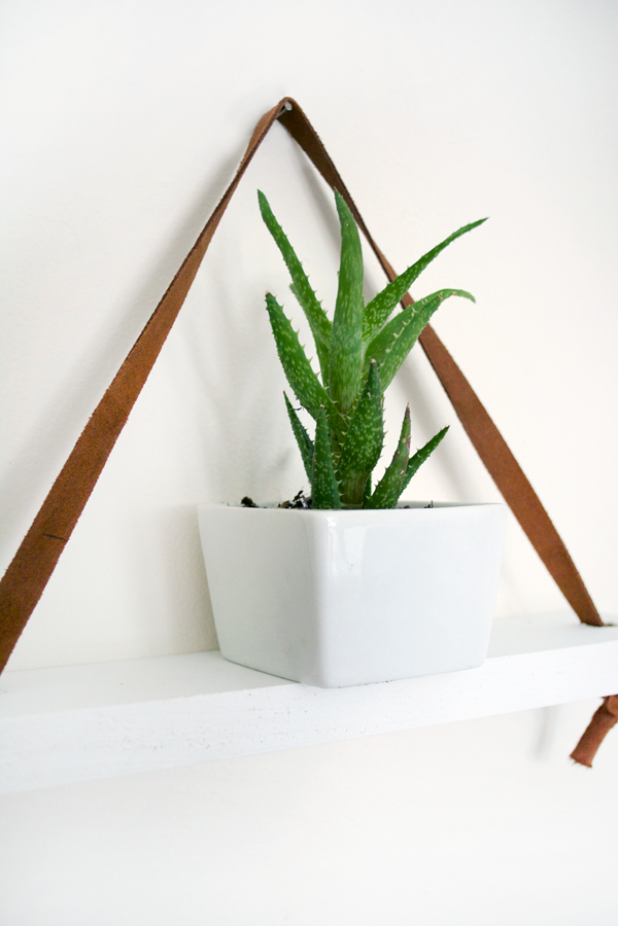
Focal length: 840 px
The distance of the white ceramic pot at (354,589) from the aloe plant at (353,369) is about 0.09 m.
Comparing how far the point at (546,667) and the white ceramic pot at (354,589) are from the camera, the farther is the point at (546,667).
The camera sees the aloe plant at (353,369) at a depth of 0.34 m.
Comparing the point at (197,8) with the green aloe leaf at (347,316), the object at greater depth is the point at (197,8).
